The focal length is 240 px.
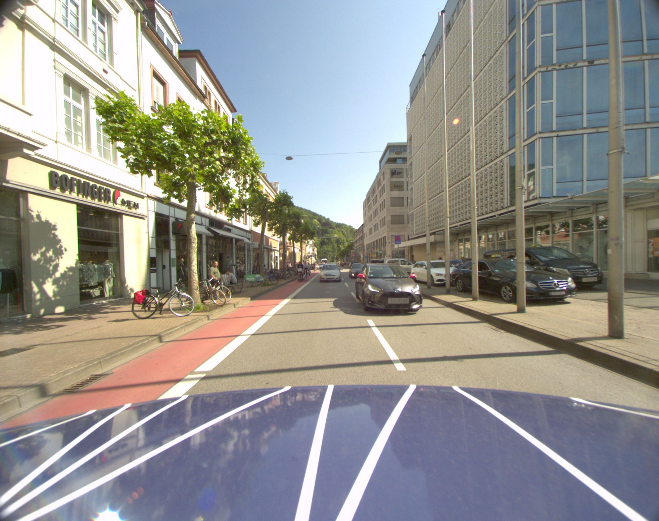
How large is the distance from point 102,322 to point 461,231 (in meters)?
27.3

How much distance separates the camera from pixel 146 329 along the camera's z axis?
6.30 m

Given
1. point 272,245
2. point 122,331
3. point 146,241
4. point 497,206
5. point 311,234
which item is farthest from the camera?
point 311,234

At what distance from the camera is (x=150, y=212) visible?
41.6 feet

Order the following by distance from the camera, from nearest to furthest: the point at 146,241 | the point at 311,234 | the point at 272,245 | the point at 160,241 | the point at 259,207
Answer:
the point at 146,241
the point at 160,241
the point at 259,207
the point at 272,245
the point at 311,234

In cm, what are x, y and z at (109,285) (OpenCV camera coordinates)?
(-958, 109, 1066)

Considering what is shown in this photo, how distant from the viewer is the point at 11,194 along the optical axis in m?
7.24

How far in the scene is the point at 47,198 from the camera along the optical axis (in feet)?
26.2

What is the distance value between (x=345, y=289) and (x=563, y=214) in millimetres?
14275

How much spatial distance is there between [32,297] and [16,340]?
2.80m

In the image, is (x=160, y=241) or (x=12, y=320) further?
(x=160, y=241)

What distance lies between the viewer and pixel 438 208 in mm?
30215

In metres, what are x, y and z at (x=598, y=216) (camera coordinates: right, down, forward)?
(14.39, -2.31, 12.88)

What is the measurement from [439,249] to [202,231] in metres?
28.0

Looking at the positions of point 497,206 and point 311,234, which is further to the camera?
point 311,234

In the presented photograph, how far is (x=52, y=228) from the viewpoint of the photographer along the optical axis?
8.18 meters

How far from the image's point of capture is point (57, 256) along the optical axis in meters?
8.29

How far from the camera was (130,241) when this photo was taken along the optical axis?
444 inches

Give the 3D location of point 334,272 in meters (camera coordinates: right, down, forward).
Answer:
(0.40, 0.96, 19.38)

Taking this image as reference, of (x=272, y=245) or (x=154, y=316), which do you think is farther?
(x=272, y=245)

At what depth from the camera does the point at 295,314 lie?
8.05 metres

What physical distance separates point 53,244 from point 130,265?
3.20 m

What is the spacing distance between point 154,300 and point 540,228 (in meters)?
22.2
